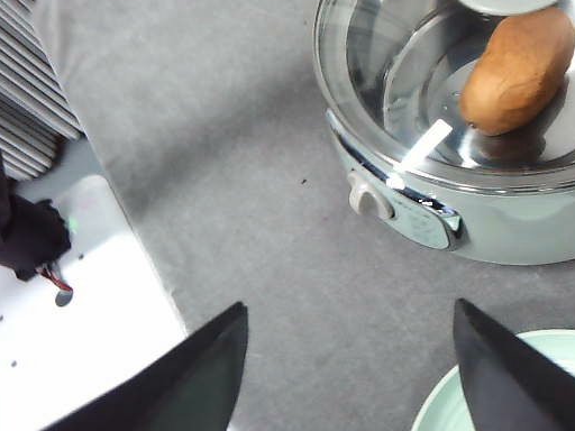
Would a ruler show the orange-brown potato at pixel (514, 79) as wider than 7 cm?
Nope.
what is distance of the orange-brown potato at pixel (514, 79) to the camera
Roughly 31.4 cm.
